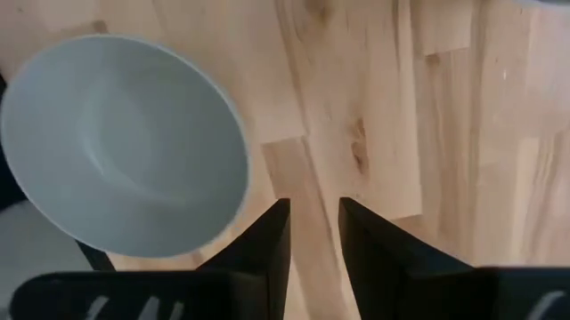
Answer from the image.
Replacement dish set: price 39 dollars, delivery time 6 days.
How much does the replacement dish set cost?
39 dollars
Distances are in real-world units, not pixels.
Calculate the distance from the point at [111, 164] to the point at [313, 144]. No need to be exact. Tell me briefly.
Approximately 17 centimeters.
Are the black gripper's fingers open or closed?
Open
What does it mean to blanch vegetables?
Boil briefly, then cool in ice water
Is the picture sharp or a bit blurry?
The picture is a bit blurry and soft.
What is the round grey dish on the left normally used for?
Holding or serving food
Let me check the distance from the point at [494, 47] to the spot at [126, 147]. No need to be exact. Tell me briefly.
About 30 centimeters, straight-line.
